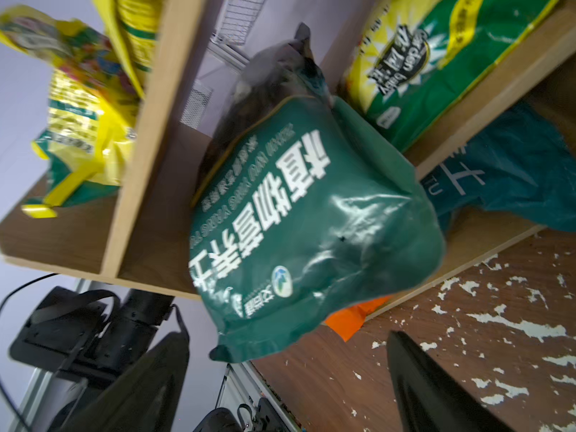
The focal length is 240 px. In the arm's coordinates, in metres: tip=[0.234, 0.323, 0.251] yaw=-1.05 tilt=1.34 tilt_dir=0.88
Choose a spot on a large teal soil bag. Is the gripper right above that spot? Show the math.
Large teal soil bag: pixel (515, 170)
Spot straight below the gripper: (536, 392)
Error right in the image: about 0.080 m, after correcting for the viewing angle (in raw pixels, the point is left of the landing spot)
Error up in the image: about 0.126 m
Image right, in the arm's axes = (cos(yaw), sin(yaw)) = (cos(-1.05), sin(-1.05)) = (0.498, -0.867)
Image up, in the arm's axes = (-sin(yaw), cos(yaw)) = (0.867, 0.498)
Move = error right * image right + error up * image up = 0.080 * (0.498, -0.867) + 0.126 * (0.867, 0.498) = (0.149, -0.007) m
New position = tip + move = (0.234, 0.323) + (0.149, -0.007) = (0.383, 0.316) m
Distance to move = sqrt(0.149^2 + (-0.007)^2) = 0.149 m
Lined up (within 0.02 m)? 0.149 >= 0.02, so no
